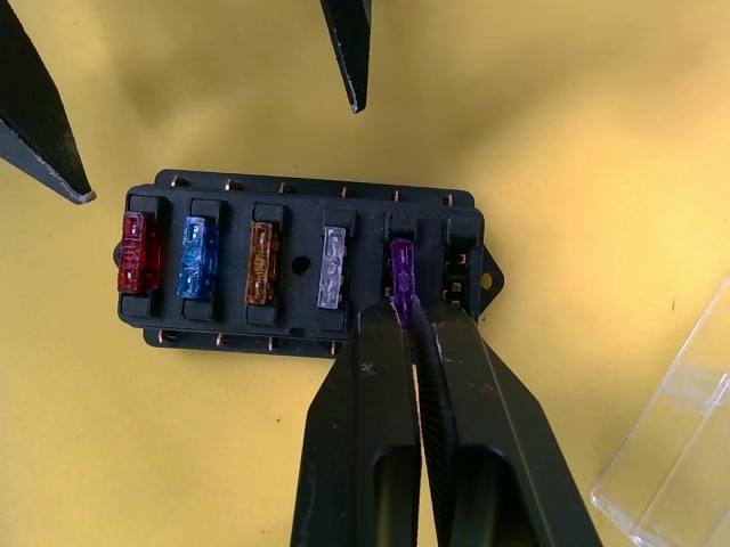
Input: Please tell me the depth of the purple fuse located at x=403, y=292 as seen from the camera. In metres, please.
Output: The camera is 0.104 meters from the purple fuse located at x=403, y=292.
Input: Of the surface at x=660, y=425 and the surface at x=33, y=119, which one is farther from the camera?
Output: The surface at x=660, y=425, it's more distant.
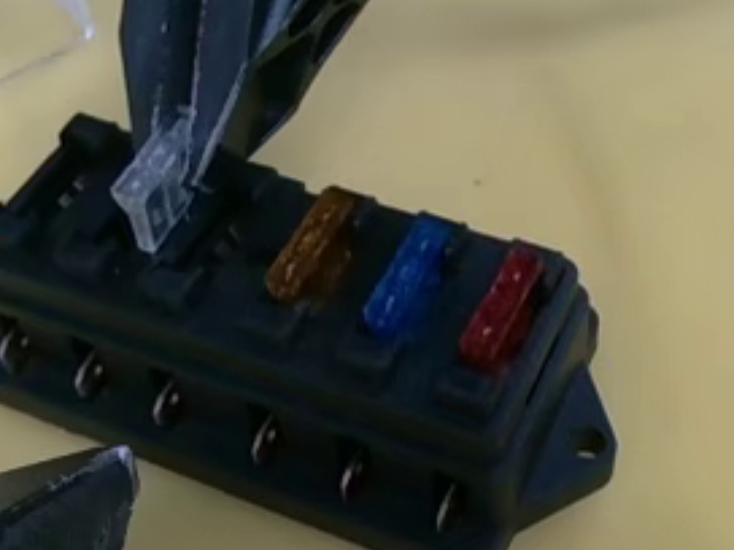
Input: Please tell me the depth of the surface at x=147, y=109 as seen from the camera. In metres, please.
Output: The camera is 0.154 meters from the surface at x=147, y=109.
